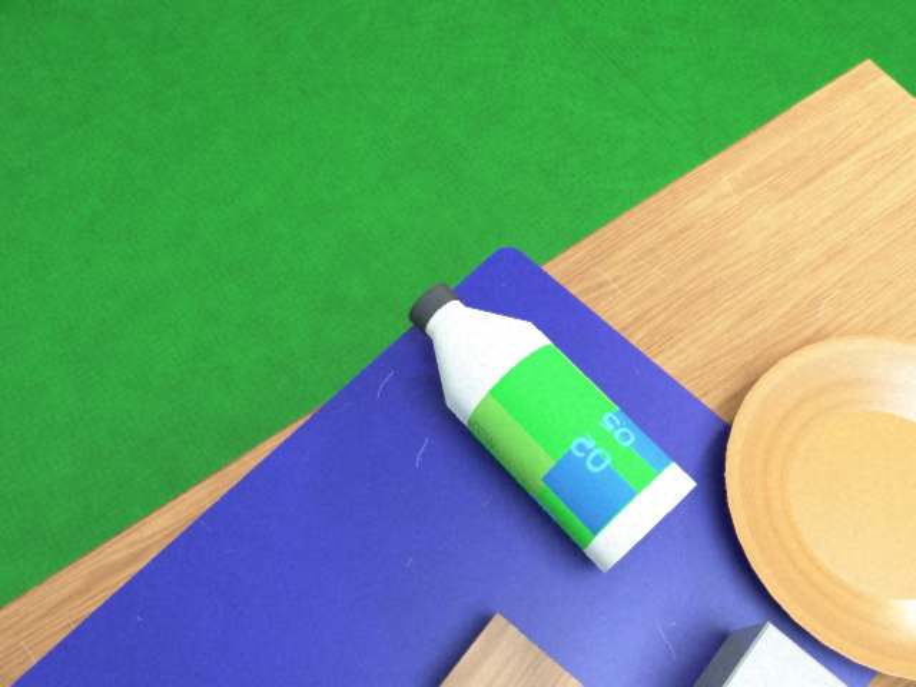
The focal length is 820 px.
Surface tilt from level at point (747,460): 25 deg
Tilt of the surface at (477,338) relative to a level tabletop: 31 deg
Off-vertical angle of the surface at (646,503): 86 deg
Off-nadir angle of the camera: 24 deg
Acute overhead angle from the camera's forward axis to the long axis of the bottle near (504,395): 42 deg
